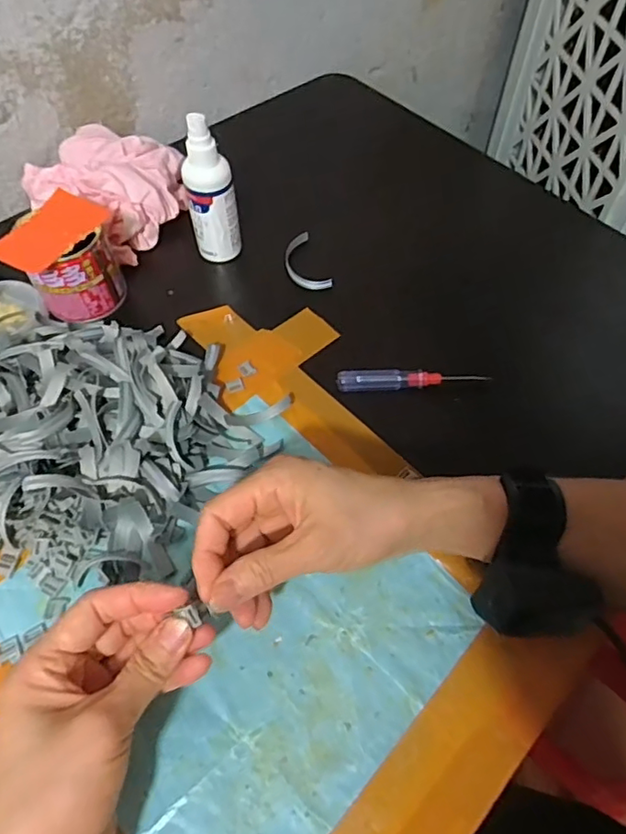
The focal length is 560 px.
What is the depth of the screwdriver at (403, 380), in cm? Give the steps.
Opposite edges: (335, 382), (489, 377)
Actual span across the line of sight ≈ 12.4 cm
Span in the image = sqrt((489 - 335)^2 + (382 - 377)^2) = 154 px
Distance from the camera = focal length * actual span / span in the image = 560 * 12.4 / 154 = 45.1 cm
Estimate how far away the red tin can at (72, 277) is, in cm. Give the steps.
Opposite edges: (45, 307), (119, 264)
Actual span across the line of sight ≈ 6.8 cm
Span in the image = sqrt((119 - 45)^2 + (307 - 264)^2) = 86 px
Distance from the camera = focal length * actual span / span in the image = 560 * 6.8 / 86 = 44.3 cm
